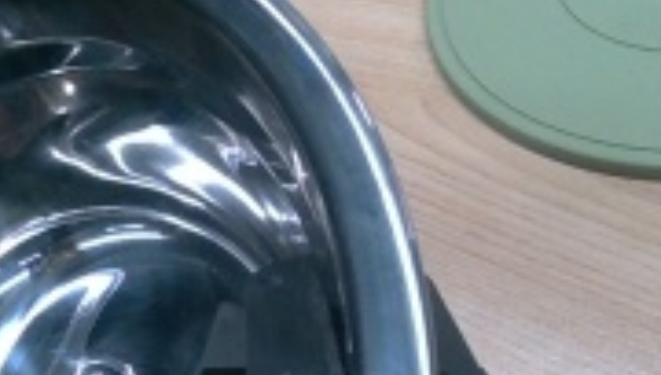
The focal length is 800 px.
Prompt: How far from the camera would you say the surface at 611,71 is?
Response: 0.232 metres.

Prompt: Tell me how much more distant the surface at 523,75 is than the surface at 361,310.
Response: 0.161 metres.

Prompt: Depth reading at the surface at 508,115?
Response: 0.233 metres.

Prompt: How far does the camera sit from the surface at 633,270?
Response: 0.196 metres.

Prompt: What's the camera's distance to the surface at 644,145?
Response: 0.213 metres.

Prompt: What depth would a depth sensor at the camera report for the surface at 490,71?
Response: 0.244 metres.

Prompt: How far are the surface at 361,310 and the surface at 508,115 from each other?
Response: 0.163 metres.

